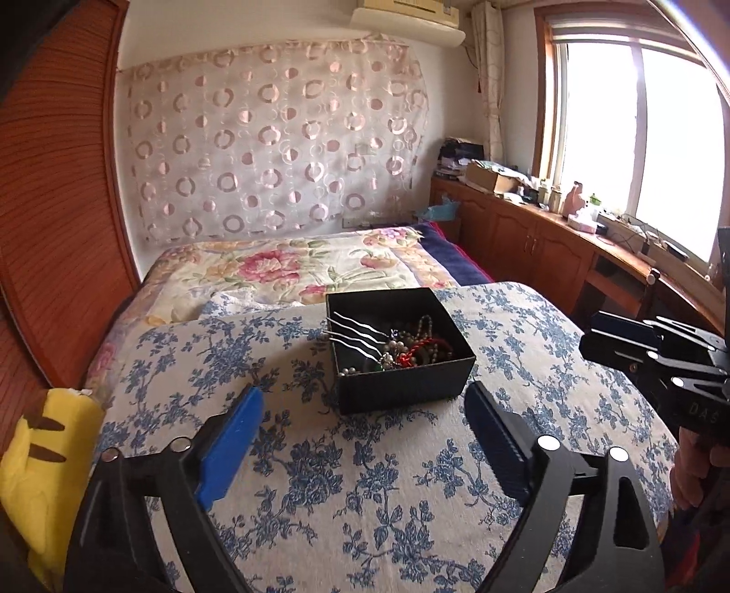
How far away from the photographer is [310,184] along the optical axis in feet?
6.228

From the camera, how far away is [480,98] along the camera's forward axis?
1.701 metres

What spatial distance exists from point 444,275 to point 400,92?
1.592 metres

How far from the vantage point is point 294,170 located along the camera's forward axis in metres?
1.804

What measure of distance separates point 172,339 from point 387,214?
2.065 m

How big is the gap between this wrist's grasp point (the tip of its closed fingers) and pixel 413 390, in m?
0.132

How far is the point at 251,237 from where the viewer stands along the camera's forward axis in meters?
1.967

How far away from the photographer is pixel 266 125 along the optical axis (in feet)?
5.070

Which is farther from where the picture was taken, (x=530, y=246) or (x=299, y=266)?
(x=530, y=246)

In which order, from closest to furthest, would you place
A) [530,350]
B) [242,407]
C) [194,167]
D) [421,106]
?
[242,407]
[530,350]
[194,167]
[421,106]

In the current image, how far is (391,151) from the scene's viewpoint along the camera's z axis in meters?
1.895

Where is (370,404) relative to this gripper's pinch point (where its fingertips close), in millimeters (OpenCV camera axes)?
(5, 52, 119)

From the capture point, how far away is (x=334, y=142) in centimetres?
176.5

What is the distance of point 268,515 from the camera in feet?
0.542

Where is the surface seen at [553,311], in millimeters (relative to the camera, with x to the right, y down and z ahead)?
(329, 2, 410)

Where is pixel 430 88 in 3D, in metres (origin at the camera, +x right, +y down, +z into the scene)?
(0.529, -1.773, 1.677)

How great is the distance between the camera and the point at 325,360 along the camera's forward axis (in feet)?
1.027

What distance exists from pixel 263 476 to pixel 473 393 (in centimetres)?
18.7

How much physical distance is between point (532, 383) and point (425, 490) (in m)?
0.187

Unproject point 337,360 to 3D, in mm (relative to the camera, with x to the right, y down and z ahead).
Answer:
(-24, 45, 252)

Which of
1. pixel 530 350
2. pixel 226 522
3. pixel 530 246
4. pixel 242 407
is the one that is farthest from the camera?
pixel 530 246

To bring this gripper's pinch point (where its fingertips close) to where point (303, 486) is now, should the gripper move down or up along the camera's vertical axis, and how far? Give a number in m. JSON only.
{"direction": "down", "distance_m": 0.107}

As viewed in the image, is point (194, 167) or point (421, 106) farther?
point (421, 106)

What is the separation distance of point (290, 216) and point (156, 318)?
1478mm

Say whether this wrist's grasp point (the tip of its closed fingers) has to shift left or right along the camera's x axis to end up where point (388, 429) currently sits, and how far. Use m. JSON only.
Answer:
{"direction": "right", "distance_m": 0.023}

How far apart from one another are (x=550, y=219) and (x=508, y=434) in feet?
5.016

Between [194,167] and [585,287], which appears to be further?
[194,167]
